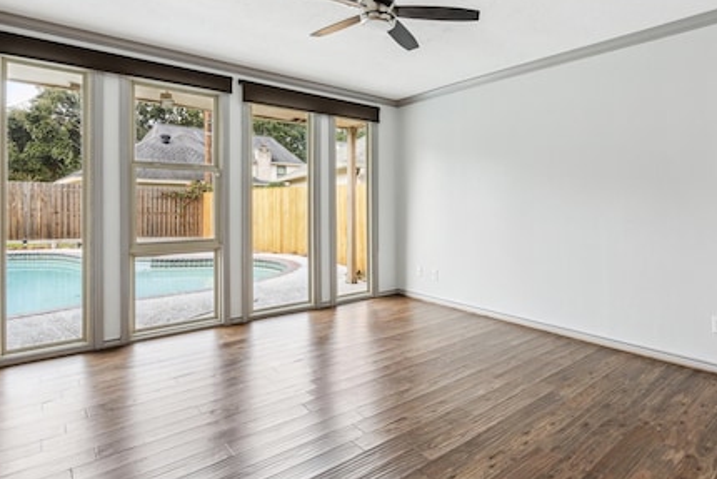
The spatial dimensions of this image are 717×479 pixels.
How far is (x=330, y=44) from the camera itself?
12.6ft

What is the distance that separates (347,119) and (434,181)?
1289mm

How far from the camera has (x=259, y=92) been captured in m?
4.78

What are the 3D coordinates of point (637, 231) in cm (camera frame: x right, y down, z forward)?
(224, -7, 338)

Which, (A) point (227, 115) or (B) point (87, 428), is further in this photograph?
(A) point (227, 115)

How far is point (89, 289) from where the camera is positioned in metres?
4.22

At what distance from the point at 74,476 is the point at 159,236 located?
2.48 metres

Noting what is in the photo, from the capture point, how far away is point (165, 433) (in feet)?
8.85

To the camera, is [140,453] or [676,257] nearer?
[140,453]

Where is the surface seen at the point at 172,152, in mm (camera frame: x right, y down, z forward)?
(-1684, -831, 4514)

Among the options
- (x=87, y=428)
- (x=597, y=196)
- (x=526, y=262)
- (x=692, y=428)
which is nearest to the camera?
(x=692, y=428)

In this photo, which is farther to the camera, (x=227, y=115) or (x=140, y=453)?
(x=227, y=115)

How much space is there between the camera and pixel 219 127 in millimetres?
4658

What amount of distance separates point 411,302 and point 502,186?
1.86m

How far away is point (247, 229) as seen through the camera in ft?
15.9

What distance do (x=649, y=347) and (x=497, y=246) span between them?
1.71 meters

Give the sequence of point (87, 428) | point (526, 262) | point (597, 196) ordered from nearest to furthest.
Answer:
point (87, 428)
point (597, 196)
point (526, 262)

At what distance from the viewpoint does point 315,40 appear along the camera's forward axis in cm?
380

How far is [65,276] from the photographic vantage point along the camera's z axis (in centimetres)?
426

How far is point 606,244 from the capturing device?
143 inches

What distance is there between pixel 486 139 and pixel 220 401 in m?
3.40

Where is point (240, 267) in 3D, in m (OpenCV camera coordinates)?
(-1.13, 0.26, 4.86)

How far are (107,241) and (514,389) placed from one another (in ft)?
11.5
